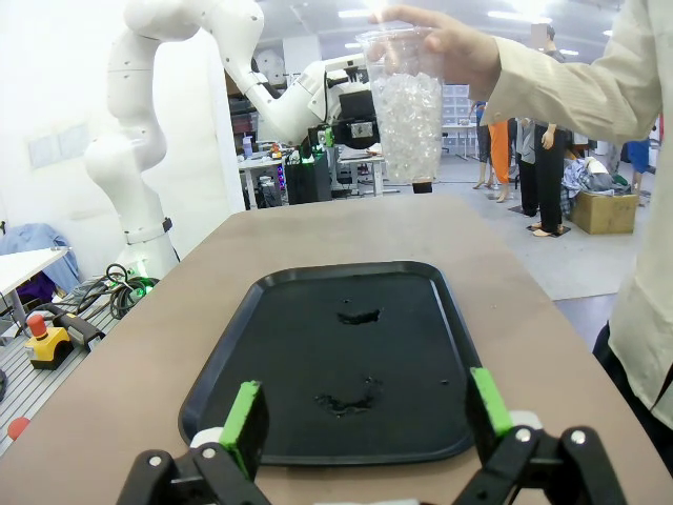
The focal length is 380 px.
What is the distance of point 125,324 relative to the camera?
480 mm

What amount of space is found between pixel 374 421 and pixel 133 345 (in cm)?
31.3

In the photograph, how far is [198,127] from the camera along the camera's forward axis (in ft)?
5.77

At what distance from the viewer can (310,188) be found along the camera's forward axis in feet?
9.69

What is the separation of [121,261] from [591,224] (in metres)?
3.27

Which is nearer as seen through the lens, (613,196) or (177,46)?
(177,46)

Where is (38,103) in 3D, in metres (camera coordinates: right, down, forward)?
(-1.806, -1.000, 1.735)

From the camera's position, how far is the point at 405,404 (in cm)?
28.6

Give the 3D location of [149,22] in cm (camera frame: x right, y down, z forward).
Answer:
(-37.6, -50.8, 63.0)

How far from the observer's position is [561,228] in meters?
2.80

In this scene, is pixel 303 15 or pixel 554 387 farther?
pixel 303 15

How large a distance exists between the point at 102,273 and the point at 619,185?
4.10 metres

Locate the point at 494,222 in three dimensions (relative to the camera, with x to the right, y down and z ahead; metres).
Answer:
(1.503, -0.384, 3.255)

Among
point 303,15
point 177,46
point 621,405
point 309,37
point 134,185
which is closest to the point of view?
point 621,405

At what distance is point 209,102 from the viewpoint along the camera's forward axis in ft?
5.62

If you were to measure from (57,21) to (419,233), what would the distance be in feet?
7.98

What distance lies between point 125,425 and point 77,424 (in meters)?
0.06

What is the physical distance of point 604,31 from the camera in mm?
3465

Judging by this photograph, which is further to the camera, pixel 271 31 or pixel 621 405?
pixel 271 31

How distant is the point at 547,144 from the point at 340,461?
9.699 ft

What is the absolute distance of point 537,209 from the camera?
3255 mm

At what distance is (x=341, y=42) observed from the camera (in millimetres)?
4846

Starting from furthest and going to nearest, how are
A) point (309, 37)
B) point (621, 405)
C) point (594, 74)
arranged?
1. point (309, 37)
2. point (594, 74)
3. point (621, 405)
